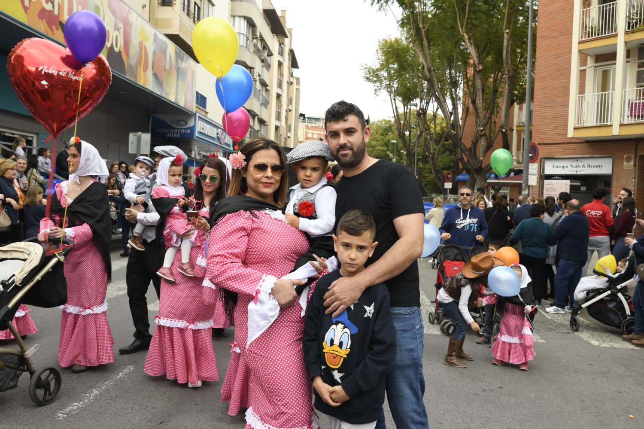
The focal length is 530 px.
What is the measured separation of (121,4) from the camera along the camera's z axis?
15312 mm

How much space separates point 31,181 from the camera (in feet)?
34.6

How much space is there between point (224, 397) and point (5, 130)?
41.0 feet

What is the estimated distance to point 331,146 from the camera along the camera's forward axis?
2828 millimetres

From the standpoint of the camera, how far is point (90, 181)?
510cm

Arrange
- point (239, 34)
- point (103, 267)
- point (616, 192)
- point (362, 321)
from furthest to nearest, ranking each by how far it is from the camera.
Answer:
point (239, 34) > point (616, 192) > point (103, 267) > point (362, 321)

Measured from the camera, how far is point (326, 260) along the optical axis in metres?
2.82

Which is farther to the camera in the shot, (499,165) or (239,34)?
(239,34)

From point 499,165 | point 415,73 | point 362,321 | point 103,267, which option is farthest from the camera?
point 415,73

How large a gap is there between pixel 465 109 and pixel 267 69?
1921 centimetres

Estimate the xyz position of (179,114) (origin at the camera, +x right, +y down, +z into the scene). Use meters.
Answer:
(-6.17, -4.34, 22.78)

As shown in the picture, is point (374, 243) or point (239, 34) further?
point (239, 34)

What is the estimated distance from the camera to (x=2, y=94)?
13.1 m

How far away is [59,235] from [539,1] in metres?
23.8

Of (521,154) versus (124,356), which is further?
(521,154)

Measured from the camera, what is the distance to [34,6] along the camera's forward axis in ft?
36.7

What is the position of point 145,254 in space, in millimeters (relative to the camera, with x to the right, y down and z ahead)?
(-1852, 424, 5539)

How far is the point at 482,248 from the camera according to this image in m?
6.91

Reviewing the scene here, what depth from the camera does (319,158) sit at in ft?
9.96

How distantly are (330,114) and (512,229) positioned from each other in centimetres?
957

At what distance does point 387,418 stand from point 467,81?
25.5 m

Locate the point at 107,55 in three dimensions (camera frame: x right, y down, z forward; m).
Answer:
(-5.79, -4.29, 14.20)

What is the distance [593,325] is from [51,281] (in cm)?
804
